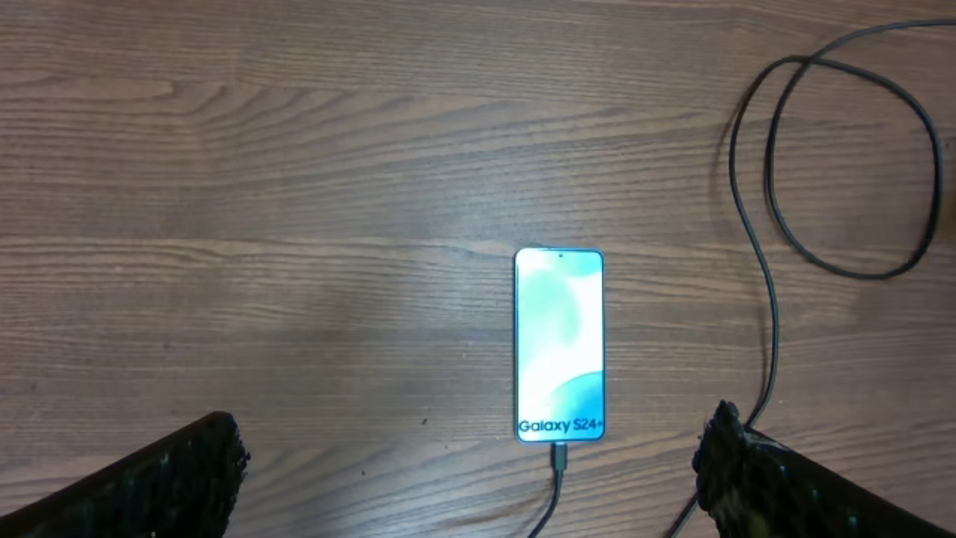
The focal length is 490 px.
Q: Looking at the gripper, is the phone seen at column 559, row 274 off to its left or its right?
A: Right.
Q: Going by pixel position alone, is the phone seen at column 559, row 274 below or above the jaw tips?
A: Above.
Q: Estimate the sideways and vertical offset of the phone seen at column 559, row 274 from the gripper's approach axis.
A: Right: 6.6 cm; down: 10.8 cm.
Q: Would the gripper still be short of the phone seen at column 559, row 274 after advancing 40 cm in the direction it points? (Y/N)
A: N.
